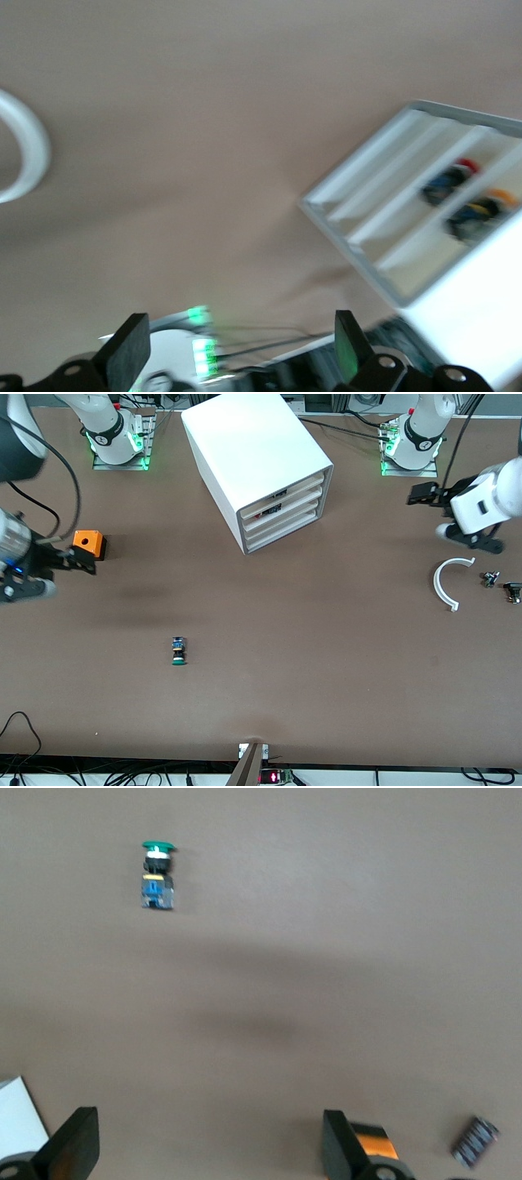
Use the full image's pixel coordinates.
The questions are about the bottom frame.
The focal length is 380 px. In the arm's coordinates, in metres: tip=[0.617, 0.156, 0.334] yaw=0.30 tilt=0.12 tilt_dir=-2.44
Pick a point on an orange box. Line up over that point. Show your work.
Orange box: at (377, 1145)
Where the gripper would land: (257, 982)
Error right in the picture ≈ 0.154 m
Error up in the picture ≈ -0.203 m
Picture right, in the arm's axes = (cos(yaw), sin(yaw)) = (cos(0.30), sin(0.30)) = (0.955, 0.296)
Picture up, in the arm's axes = (-sin(yaw), cos(yaw)) = (-0.296, 0.955)
Move = error right × picture right + error up × picture up = 0.154 × (0.955, 0.296) + (-0.203) × (-0.296, 0.955) = (0.207, -0.148) m
New position = tip + move = (0.617, 0.156) + (0.207, -0.148) = (0.824, 0.008) m
Length of the move = √(0.207² + (-0.148)²) = 0.254 m
Lined up already (within 0.02 m)? 0.254 ≥ 0.02, so no
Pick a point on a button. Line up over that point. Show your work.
Button: at (156, 875)
Where the gripper would land: (257, 982)
Error right in the picture ≈ -0.118 m
Error up in the picture ≈ 0.136 m
Picture right, in the arm's axes = (cos(yaw), sin(yaw)) = (cos(0.30), sin(0.30)) = (0.955, 0.296)
Picture up, in the arm's axes = (-sin(yaw), cos(yaw)) = (-0.296, 0.955)
Move = error right × picture right + error up × picture up = -0.118 × (0.955, 0.296) + 0.136 × (-0.296, 0.955) = (-0.153, 0.095) m
New position = tip + move = (0.617, 0.156) + (-0.153, 0.095) = (0.464, 0.251) m
Length of the move = √((-0.153)² + 0.095²) = 0.180 m
Lined up already (within 0.02 m)? 0.180 ≥ 0.02, so no
